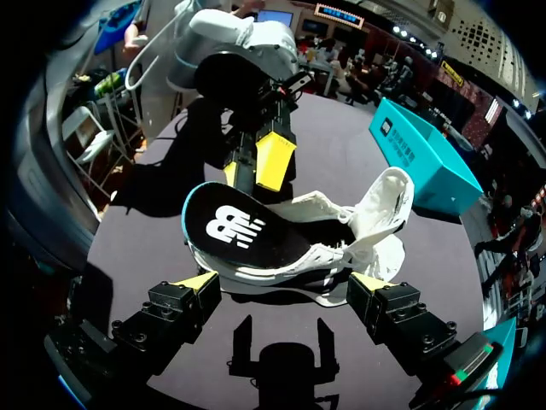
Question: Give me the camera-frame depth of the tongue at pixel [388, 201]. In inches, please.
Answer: 5.6 inches

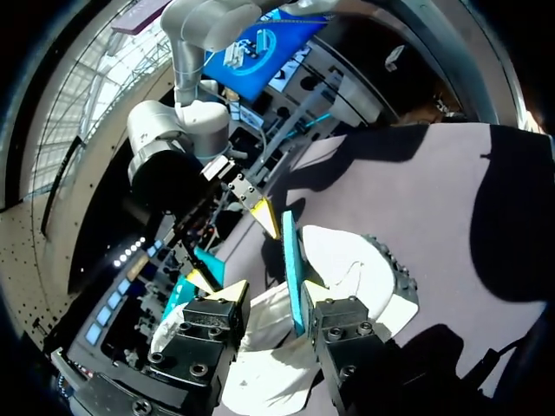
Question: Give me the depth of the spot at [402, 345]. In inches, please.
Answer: 3.9 inches

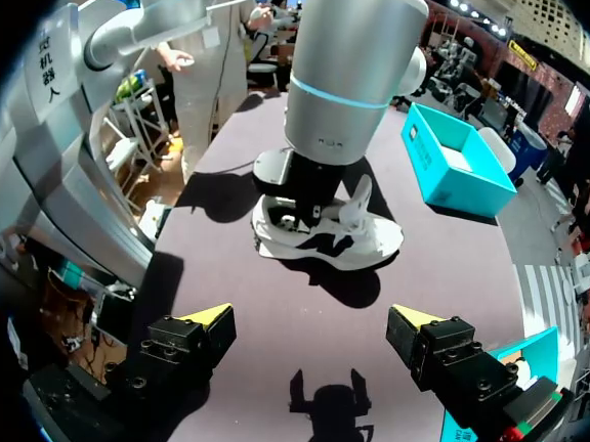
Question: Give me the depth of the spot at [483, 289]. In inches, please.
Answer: 14.3 inches

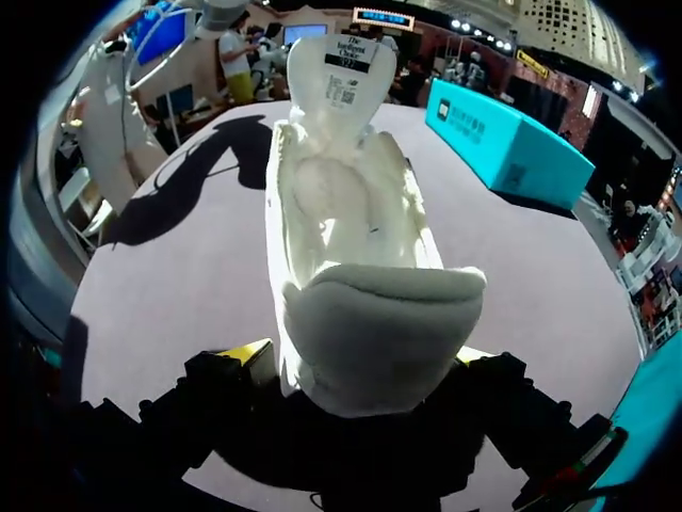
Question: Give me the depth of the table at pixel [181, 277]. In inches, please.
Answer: 6.5 inches

